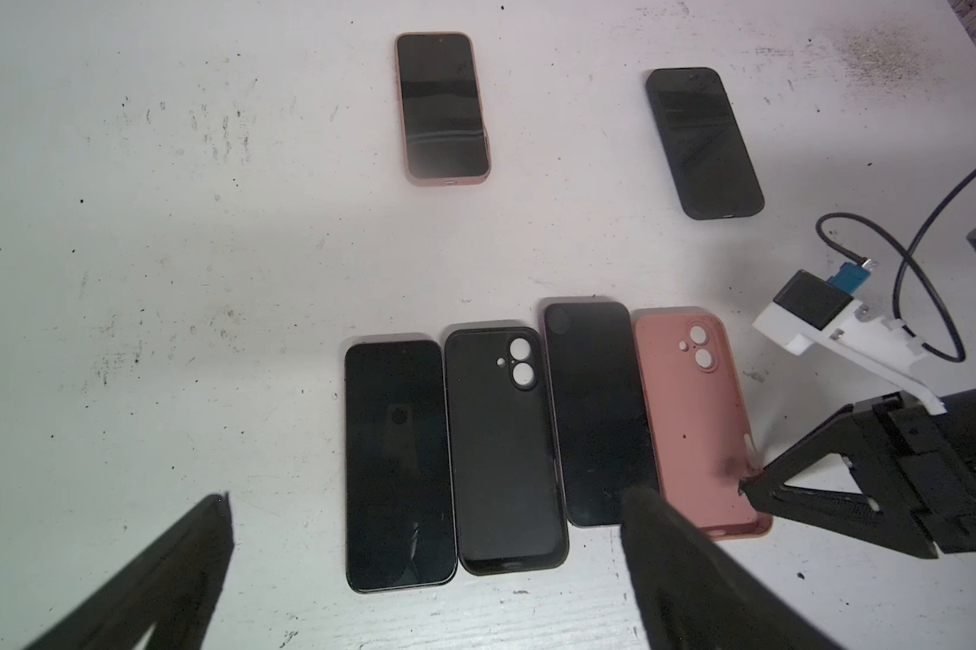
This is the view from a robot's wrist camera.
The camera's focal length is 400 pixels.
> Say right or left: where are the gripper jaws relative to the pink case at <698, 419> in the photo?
left
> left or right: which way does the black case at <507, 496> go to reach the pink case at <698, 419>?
right
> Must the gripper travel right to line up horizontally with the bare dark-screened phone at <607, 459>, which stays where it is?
Yep.
